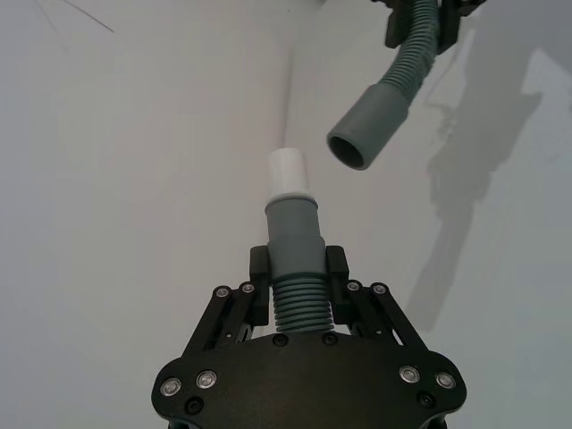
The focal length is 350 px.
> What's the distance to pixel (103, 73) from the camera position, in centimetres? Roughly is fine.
The depth is 50 cm.
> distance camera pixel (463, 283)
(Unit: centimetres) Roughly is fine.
Close to 25 cm.
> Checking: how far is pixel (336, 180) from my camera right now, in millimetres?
Estimated at 432 mm.
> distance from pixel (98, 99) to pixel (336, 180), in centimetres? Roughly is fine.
My estimate is 35 cm.
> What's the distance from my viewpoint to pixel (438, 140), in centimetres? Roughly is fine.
32 cm.
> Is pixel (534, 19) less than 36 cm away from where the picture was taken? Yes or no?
yes
